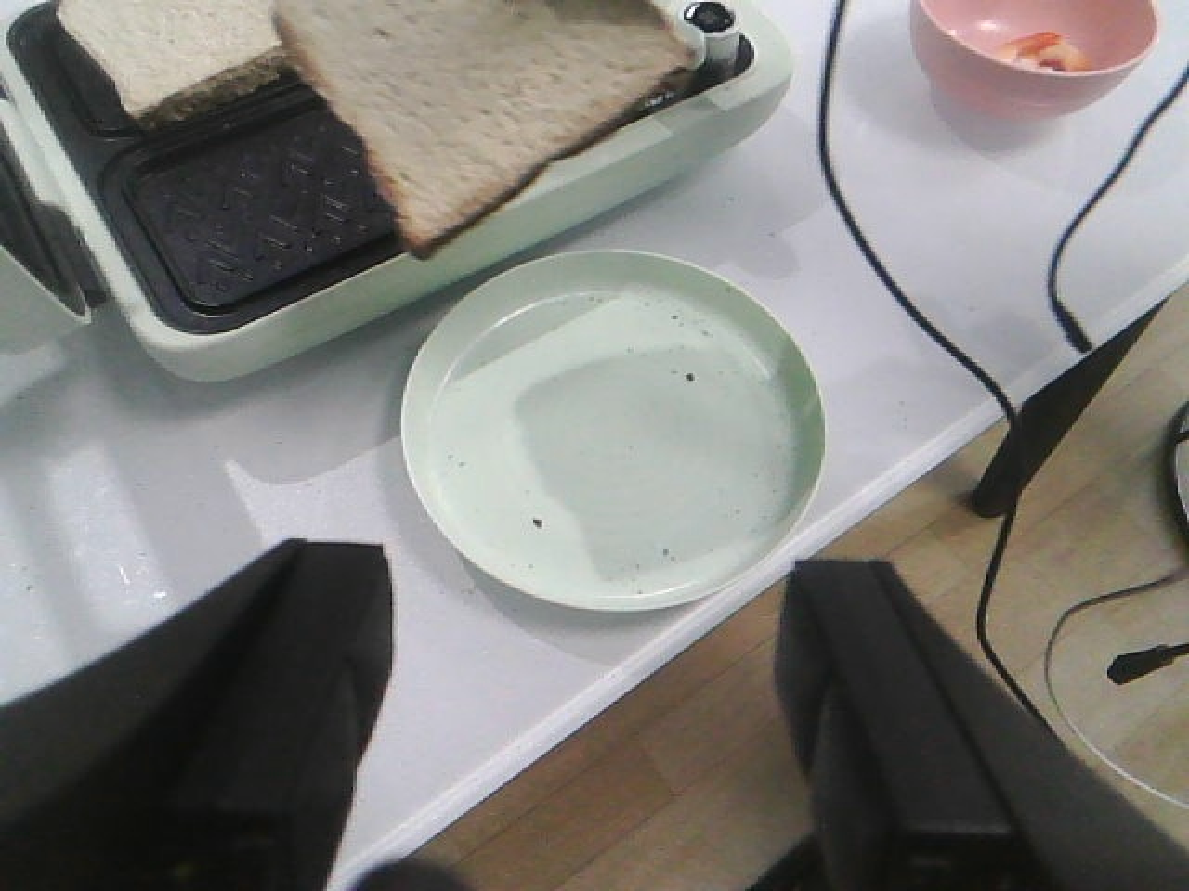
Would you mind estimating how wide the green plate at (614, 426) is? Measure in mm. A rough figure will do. 183
